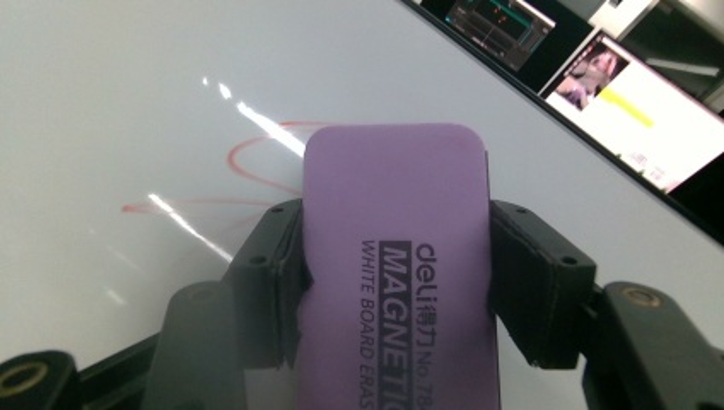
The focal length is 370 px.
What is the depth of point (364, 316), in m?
0.087
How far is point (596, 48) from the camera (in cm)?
125.4
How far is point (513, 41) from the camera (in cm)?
134.5
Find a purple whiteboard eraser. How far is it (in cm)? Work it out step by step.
Position in the image: (398, 351)
Endpoints: (309, 267), (489, 267)
Size in the image = 489 − 309 = 180 px
True size ≈ 4.2 cm
Distance from the camera = focal length × true size ÷ size in the image = 370 × 4.2 ÷ 180 = 8.6 cm
